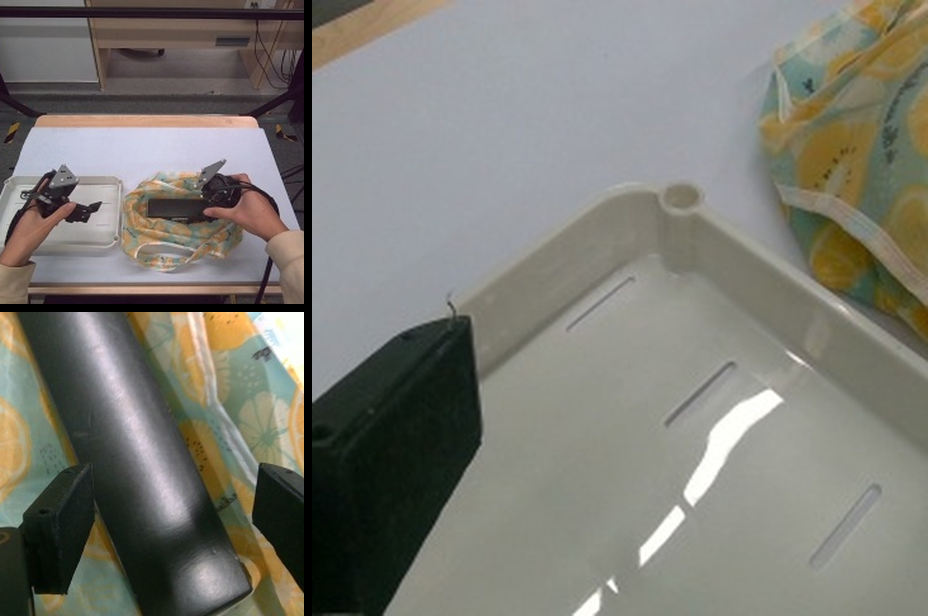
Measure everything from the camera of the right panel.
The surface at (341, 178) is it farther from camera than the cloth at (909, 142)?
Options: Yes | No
Yes

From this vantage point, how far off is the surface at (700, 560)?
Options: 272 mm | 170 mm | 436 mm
170 mm

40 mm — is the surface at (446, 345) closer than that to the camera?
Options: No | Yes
No

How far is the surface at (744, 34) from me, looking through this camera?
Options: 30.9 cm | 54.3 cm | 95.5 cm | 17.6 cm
30.9 cm

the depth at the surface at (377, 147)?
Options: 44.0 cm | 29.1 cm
29.1 cm

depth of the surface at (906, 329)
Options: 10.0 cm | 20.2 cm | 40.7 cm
20.2 cm

